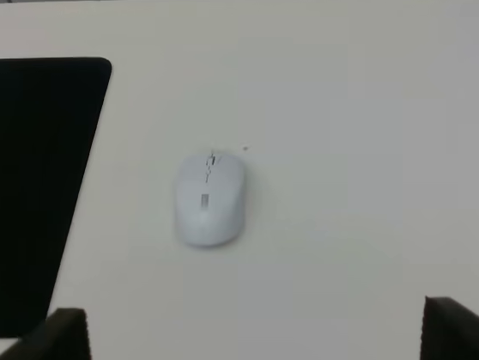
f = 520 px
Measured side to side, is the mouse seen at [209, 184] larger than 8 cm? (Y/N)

N

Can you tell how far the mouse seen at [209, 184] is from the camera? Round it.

43 cm

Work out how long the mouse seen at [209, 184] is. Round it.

8 cm

